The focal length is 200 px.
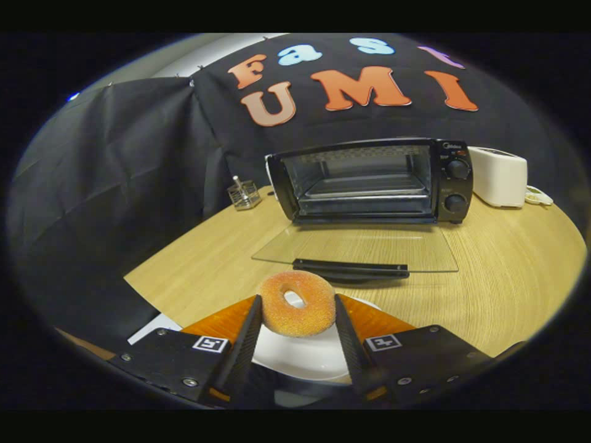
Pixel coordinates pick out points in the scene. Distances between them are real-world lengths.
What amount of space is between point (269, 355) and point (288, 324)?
9.8cm

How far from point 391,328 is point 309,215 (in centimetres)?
33.7

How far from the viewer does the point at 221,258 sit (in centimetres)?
39.1

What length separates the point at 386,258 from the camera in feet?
0.853

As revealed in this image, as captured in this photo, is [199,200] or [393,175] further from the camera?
[199,200]

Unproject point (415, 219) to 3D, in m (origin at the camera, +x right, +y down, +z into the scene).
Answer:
(0.199, -0.005, 0.294)

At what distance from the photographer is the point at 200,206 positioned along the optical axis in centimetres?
105.8

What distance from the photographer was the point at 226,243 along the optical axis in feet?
1.481

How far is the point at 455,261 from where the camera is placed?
0.206m

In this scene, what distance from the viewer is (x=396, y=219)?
0.313 meters

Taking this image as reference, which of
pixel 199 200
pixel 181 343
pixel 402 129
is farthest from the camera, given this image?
pixel 199 200

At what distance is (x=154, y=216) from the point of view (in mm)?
808

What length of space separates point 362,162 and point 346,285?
0.384m

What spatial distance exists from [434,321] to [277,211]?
0.494m

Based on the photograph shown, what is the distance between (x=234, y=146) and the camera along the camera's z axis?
39.66 inches

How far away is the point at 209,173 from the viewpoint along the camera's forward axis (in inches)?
41.54

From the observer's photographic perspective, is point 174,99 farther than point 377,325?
Yes

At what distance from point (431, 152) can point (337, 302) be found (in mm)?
280

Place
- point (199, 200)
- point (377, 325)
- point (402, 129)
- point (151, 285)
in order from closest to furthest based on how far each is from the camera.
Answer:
point (377, 325) → point (151, 285) → point (402, 129) → point (199, 200)

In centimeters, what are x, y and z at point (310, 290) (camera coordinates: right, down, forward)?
(1.0, 5.4, 13.0)

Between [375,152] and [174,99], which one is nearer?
[375,152]

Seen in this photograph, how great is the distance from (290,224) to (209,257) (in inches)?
8.19

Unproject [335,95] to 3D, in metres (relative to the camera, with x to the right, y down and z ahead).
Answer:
(0.154, -0.569, 0.632)
